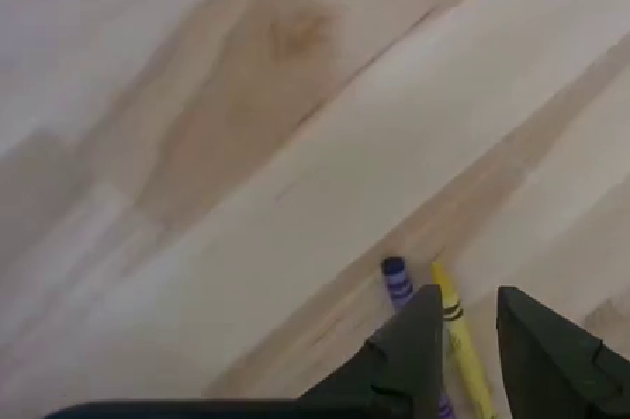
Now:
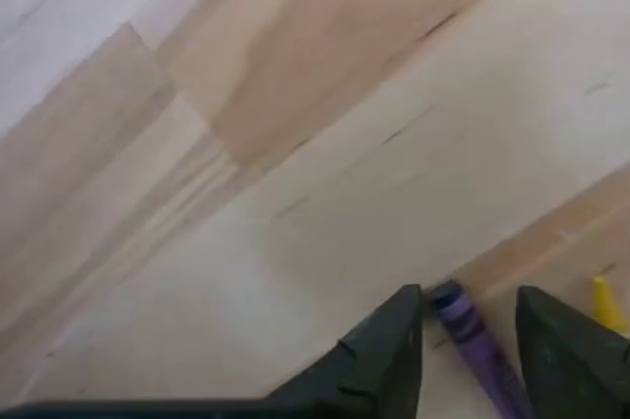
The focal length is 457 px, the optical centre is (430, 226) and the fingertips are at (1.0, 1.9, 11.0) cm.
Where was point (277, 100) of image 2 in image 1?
[189, 176]
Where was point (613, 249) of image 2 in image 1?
[441, 240]
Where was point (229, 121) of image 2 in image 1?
[150, 195]
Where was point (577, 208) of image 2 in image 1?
[415, 219]
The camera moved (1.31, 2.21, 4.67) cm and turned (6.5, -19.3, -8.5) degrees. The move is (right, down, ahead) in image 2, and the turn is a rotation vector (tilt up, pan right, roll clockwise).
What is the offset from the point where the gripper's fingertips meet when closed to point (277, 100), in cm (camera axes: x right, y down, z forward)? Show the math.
In image 1: (189, 176)
Lens distortion: small
Corrected for the turn = (189, 176) rotated by (-6.5, 19.3, 8.5) degrees = (367, 210)
Disparity in y = 210 - 100 = 110 px
Pixels from centre = 210 - 226 = -16 px
Depth = (focal length * move down - pixels from centre * move ahead) / disparity = (457 * 2.21 - (-16) * 4.67) / 110 = (1009.97 - (-74.72)) / 110 = 1084.69 / 110 = 9.9 cm
Right of the camera = (x - centre x) * depth / focal length = (277 - 430) * 9.9 / 457 = -3.3 cm
Down from the camera = (y - centre y) * depth / focal length = (100 - 226) * 9.9 / 457 = -2.7 cm
Offset = (right, down, depth) - fingertips = (-3.3, -2.7, 9.9) - (1.0, 1.9, 11.0) = (-4.3, -4.6, -1.1) cm
Between the fingers? no
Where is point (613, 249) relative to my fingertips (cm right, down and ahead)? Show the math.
In image 1: (441, 240)
Lens distortion: small
Corrected for the turn = (441, 240) rotated by (-6.5, 19.3, 8.5) degrees = (597, 309)
Disparity in y = 309 - 249 = 60 px
Pixels from centre = 309 - 226 = 83 px
Depth = (focal length * move down - pixels from centre * move ahead) / disparity = (457 * 2.21 - 83 * 4.67) / 60 = (1009.97 - 387.61) / 60 = 622.36 / 60 = 10.4 cm
Right of the camera = (x - centre x) * depth / focal length = (613 - 430) * 10.4 / 457 = 4.2 cm
Down from the camera = (y - centre y) * depth / focal length = (249 - 226) * 10.4 / 457 = 0.5 cm
Offset = (right, down, depth) - fingertips = (4.2, 0.5, 10.4) - (1.0, 1.9, 11.0) = (3.2, -1.4, -0.6) cm
Between the fingers? maybe
